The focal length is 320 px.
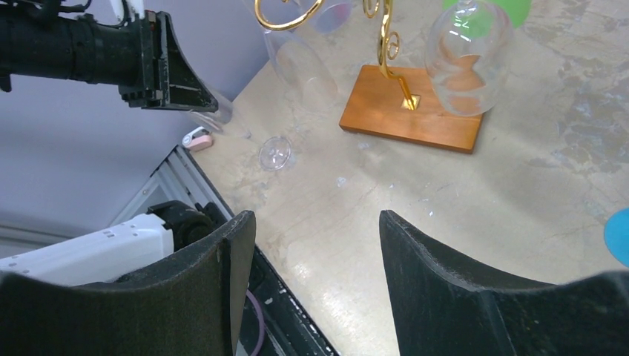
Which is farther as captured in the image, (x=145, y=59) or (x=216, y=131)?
(x=216, y=131)

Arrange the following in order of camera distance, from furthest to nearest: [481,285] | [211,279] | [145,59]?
[145,59], [211,279], [481,285]

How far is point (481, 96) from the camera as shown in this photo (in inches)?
11.55

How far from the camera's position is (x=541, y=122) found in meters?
0.43

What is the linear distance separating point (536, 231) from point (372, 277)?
0.709 ft

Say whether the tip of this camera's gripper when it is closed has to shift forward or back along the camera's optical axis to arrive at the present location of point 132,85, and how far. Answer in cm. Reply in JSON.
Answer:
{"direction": "forward", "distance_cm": 18.6}

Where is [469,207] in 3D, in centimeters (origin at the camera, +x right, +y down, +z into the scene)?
(20.2, 3.2, 43.3)

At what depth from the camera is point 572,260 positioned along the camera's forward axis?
36.8 cm

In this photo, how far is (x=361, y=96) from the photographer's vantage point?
0.54 meters

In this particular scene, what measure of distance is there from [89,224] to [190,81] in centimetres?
53.6

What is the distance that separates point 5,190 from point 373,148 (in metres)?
0.65

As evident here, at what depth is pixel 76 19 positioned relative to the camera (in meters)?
0.29

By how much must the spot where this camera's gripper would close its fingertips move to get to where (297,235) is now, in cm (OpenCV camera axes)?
(-3.7, 7.1, 38.3)

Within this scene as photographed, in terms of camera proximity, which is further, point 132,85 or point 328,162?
point 328,162

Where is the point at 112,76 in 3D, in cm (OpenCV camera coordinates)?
(-20.6, -10.6, 31.6)

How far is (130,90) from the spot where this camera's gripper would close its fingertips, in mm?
304

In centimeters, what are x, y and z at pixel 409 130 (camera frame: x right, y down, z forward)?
(13.4, -7.9, 48.5)

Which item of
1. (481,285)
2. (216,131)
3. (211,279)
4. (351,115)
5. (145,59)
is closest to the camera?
(481,285)

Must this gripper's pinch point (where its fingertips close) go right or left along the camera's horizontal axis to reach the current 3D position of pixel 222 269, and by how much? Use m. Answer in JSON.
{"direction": "left", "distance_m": 0.028}

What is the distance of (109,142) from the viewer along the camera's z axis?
63.4cm

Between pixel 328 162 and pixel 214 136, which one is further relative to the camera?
pixel 214 136

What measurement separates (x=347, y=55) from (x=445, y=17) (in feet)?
1.25

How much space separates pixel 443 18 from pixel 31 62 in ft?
1.14

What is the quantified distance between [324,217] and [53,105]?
49.5 centimetres

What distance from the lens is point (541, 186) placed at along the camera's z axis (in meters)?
0.41

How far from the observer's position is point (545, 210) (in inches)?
15.54

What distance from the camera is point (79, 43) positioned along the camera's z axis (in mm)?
289
